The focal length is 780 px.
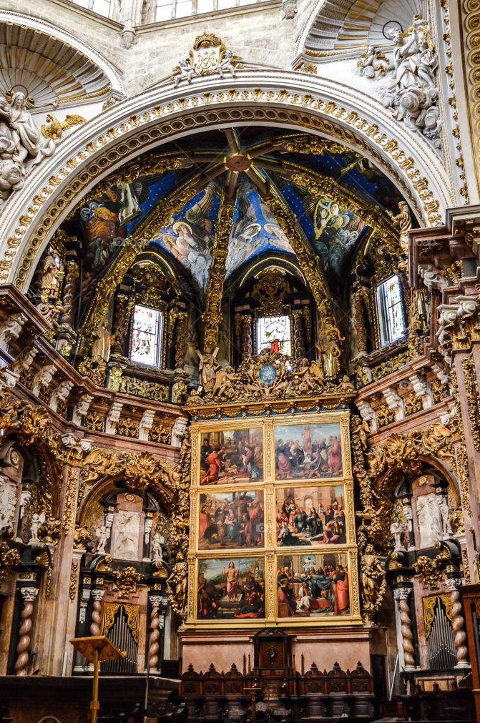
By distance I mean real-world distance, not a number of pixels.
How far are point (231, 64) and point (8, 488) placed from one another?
36.5ft

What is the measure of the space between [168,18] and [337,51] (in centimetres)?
508

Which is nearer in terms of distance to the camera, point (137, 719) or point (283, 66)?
point (137, 719)

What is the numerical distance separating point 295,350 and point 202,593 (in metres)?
7.58

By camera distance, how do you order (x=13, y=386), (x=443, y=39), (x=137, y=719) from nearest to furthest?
(x=137, y=719), (x=443, y=39), (x=13, y=386)

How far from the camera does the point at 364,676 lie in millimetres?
18169

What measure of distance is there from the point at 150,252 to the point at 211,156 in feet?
13.3

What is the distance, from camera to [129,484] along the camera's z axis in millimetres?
21111

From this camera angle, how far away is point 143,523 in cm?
2130

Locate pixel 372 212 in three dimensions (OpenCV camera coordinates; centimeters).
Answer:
(335, -377, 1988)

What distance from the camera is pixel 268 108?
59.7 feet

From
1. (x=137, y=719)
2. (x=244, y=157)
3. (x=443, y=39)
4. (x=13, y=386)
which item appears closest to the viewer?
(x=137, y=719)

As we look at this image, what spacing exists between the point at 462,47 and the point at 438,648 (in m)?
12.7

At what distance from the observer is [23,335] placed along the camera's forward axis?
17.3m

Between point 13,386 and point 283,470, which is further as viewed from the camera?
point 283,470

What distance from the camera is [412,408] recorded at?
1982 cm

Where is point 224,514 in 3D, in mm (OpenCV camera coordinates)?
(-425, 4101, 21129)

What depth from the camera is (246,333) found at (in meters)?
24.4

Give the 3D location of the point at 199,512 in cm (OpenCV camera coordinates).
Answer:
(-108, 406, 2122)

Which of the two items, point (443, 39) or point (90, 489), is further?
point (90, 489)

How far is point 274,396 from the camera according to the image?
22012 mm

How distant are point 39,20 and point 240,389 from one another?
1082 cm

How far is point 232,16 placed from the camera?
1942 centimetres
